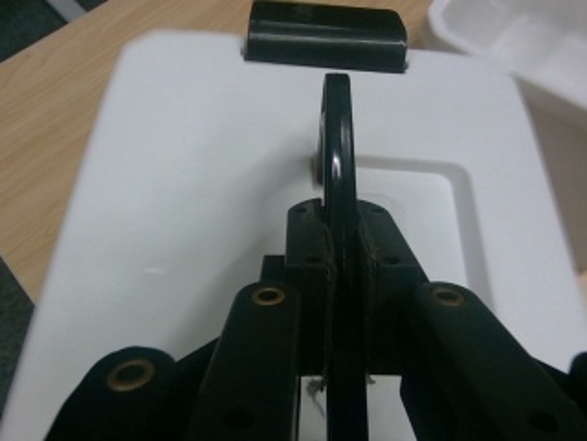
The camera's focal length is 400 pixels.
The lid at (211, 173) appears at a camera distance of 0.149 meters.
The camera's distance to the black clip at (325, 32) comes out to 0.173 meters.
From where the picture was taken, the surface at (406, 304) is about 0.074 meters away.
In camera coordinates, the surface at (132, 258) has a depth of 0.125 meters.
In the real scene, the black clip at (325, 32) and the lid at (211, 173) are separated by 0.082 meters, point to point.
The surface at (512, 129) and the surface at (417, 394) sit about 0.145 meters from each other.
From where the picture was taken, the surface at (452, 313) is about 0.067 meters away.
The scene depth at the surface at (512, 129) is 0.173 meters.
